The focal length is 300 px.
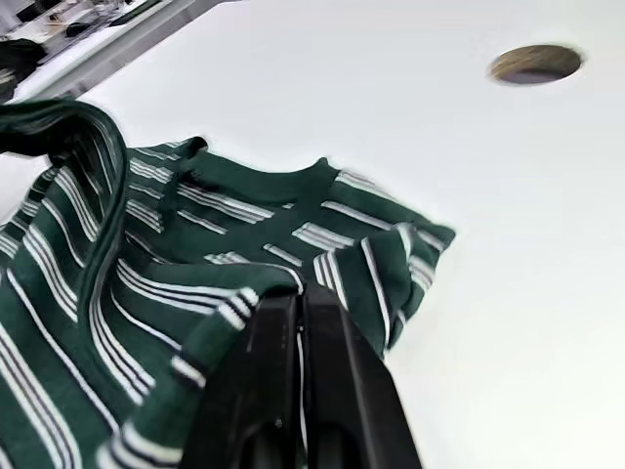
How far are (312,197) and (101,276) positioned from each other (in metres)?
0.132

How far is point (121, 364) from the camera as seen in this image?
0.148 meters

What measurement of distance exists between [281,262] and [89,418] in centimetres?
11.7

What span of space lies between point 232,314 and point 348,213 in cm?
9.7

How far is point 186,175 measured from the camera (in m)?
0.228

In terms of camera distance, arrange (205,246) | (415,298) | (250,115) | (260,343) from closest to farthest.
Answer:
(260,343) < (415,298) < (205,246) < (250,115)

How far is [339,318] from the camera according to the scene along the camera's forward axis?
0.242 feet

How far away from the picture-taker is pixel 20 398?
5.88 inches

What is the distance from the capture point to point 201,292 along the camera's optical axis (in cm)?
15.0

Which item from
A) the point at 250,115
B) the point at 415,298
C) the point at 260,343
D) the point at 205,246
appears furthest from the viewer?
the point at 250,115

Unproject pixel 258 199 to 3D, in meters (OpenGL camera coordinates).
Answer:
(-0.038, 0.036, -0.203)

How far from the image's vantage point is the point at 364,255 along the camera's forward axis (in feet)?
0.438

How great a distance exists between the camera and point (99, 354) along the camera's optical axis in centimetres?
15.4

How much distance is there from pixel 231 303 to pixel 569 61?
0.298 meters

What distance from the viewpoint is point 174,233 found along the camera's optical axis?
0.199 m

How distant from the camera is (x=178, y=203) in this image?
21.6 cm

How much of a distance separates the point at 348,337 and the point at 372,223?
0.365 ft

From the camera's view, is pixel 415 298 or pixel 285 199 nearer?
pixel 415 298

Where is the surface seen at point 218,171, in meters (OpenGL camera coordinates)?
(-0.073, 0.061, -0.224)

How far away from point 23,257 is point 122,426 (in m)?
0.134

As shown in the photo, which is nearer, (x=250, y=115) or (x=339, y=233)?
(x=339, y=233)

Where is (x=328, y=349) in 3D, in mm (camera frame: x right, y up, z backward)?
(3, -21, -65)

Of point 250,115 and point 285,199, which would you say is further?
point 250,115
